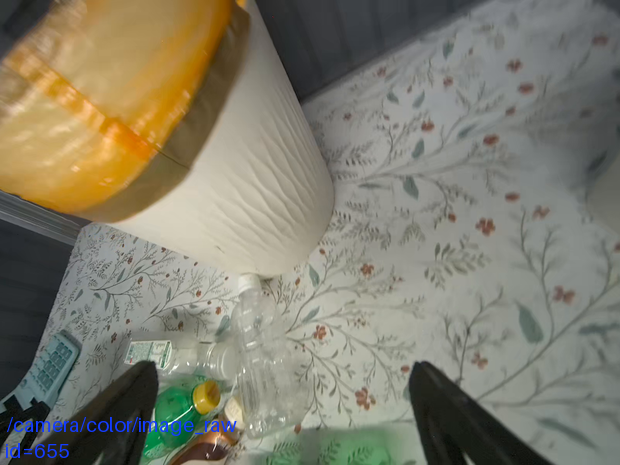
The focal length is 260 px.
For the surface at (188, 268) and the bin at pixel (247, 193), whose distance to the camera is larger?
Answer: the surface at (188, 268)
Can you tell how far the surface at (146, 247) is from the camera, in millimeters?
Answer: 524 mm
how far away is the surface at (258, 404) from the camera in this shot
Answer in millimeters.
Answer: 265 mm
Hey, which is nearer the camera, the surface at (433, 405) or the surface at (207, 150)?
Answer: the surface at (433, 405)
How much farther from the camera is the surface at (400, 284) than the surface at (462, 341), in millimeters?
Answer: 41 mm
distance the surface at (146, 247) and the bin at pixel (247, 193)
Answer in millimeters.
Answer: 425 mm
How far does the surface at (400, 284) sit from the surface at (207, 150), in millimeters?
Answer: 238 mm
